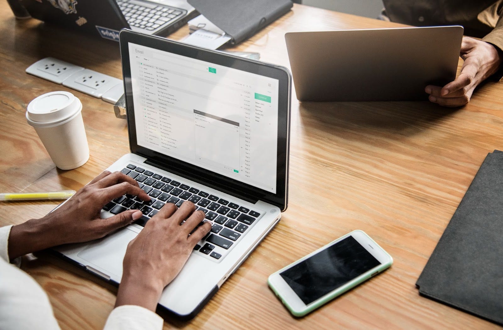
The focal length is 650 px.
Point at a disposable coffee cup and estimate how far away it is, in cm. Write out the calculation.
Position in the image: (60, 127)
Edge pixels: (45, 94), (77, 167)
Size in pixels = √((77 − 45)² + (167 − 94)²) = 80 px
True size ≈ 11.5 cm
Distance from the camera = focal length × true size ÷ size in pixels = 650 × 11.5 ÷ 80 = 93.4 cm
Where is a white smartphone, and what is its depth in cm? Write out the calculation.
Position in the image: (329, 272)
Edge pixels: (278, 296), (381, 247)
Size in pixels = √((381 − 278)² + (296 − 247)²) = 114 px
True size ≈ 14.1 cm
Distance from the camera = focal length × true size ÷ size in pixels = 650 × 14.1 ÷ 114 = 80.4 cm
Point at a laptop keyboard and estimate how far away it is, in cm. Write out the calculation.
Position in the image: (180, 192)
Edge pixels: (121, 171), (246, 232)
Size in pixels = √((246 − 121)² + (232 − 171)²) = 139 px
True size ≈ 18.8 cm
Distance from the camera = focal length × true size ÷ size in pixels = 650 × 18.8 ÷ 139 = 87.9 cm
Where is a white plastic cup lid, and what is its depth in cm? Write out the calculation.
Position in the image: (52, 108)
Edge pixels: (26, 115), (80, 101)
Size in pixels = √((80 − 26)² + (115 − 101)²) = 56 px
True size ≈ 7.9 cm
Distance from the camera = focal length × true size ÷ size in pixels = 650 × 7.9 ÷ 56 = 91.7 cm
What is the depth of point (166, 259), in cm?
78.6
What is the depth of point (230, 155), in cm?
86.5
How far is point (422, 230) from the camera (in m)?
0.852
